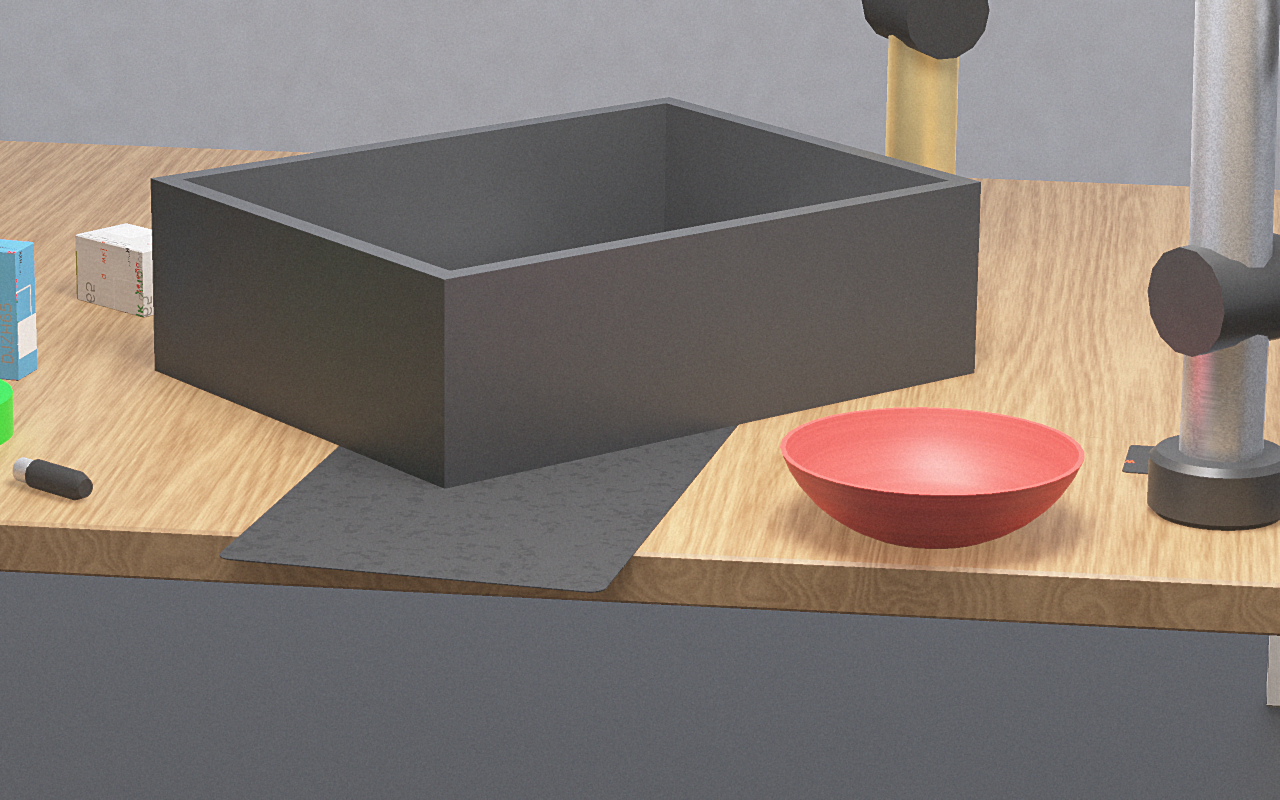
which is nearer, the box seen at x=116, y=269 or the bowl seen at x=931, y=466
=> the bowl
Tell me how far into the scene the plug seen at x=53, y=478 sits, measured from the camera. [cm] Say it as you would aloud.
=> two hundred thirty-three centimetres
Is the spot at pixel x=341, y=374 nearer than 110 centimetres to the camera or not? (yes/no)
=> no
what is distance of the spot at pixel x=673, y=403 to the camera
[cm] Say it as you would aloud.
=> two hundred forty-five centimetres
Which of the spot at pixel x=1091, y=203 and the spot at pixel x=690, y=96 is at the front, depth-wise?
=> the spot at pixel x=1091, y=203
